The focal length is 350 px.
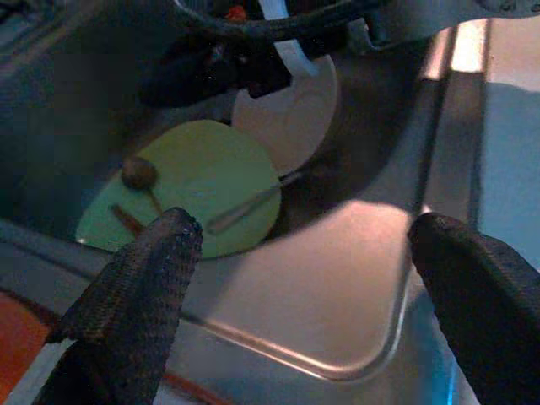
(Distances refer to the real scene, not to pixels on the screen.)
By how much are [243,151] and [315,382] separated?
12.76 inches

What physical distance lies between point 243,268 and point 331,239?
3.9cm

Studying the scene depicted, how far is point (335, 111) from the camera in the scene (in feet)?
1.182

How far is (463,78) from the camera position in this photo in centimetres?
19.3

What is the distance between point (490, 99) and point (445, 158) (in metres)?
0.059

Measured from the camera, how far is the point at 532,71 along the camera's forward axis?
0.640ft

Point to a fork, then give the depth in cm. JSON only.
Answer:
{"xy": [239, 211], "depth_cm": 36.6}

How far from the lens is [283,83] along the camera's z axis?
0.634 feet

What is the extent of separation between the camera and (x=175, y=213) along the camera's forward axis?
0.098 meters

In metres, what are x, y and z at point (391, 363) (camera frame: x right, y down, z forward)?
(0.039, 0.051, 0.111)

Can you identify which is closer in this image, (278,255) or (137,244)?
(137,244)

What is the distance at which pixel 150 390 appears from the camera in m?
0.071

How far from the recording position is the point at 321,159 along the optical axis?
1.222ft

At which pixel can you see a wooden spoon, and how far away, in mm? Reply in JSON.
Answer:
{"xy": [140, 173], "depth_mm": 404}

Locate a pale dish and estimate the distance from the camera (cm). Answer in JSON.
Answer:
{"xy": [288, 117], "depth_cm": 39.3}

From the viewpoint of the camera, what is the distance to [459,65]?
0.201 m

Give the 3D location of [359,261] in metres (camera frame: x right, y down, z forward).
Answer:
(0.035, 0.022, 0.135)

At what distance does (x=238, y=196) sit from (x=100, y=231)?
15.5cm

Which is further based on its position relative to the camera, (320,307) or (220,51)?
(220,51)

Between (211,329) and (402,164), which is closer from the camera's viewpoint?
(211,329)

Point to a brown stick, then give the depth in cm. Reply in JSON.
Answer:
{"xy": [126, 219], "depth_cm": 37.7}
